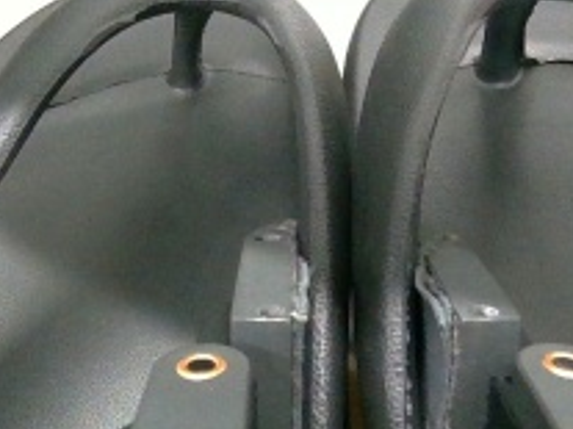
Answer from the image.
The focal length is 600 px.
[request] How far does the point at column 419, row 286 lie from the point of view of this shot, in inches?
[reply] 3.5 inches
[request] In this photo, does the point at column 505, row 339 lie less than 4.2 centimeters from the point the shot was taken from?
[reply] no
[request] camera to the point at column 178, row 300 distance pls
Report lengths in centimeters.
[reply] 17.8 centimeters
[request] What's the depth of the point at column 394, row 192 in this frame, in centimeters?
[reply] 9.9 centimeters
